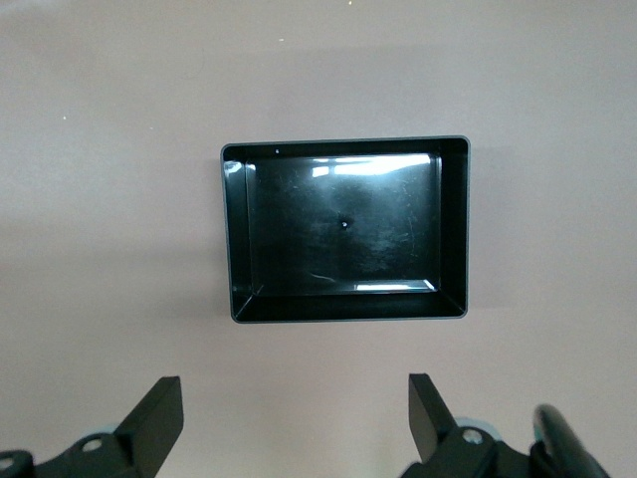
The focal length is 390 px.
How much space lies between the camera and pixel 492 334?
2.026 feet

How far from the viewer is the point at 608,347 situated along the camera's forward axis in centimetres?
61.2

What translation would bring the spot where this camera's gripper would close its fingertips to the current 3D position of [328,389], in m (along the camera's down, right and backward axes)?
(0.189, 0.024, -0.476)

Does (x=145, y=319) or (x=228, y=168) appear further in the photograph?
(x=145, y=319)

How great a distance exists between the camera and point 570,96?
1.857 feet

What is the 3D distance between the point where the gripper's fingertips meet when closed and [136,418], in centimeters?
6.6

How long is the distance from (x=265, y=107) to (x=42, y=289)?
47.6cm

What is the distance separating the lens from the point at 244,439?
65.6 centimetres

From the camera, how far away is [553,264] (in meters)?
0.599

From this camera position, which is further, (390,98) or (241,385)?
(241,385)

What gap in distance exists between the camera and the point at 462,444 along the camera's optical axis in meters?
0.101

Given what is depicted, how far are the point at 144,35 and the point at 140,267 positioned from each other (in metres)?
0.359

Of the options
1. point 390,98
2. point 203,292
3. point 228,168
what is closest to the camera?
point 228,168

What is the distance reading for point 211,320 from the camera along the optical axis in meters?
0.633

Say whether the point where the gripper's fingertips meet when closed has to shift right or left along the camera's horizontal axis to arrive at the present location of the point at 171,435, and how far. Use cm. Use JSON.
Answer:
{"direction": "left", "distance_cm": 4.4}

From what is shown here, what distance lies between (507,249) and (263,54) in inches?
18.87

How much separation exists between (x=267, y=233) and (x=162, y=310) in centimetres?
21.7

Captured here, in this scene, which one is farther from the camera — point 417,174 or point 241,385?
point 241,385

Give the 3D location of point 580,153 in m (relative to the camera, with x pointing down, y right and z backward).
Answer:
(-0.131, 0.392, -0.576)

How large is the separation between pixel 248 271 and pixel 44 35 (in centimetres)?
47.6

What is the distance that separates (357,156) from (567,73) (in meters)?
0.331

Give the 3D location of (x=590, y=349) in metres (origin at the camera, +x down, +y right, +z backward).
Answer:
(0.174, 0.434, -0.613)

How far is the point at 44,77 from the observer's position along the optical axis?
0.591m

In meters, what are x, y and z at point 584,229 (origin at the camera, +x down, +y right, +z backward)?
(-0.017, 0.408, -0.590)

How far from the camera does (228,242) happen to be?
1.737ft

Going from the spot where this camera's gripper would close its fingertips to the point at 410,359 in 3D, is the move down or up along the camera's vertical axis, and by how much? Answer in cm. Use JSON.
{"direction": "down", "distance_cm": 13.6}

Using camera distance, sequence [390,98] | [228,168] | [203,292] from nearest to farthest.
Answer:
[228,168] → [390,98] → [203,292]
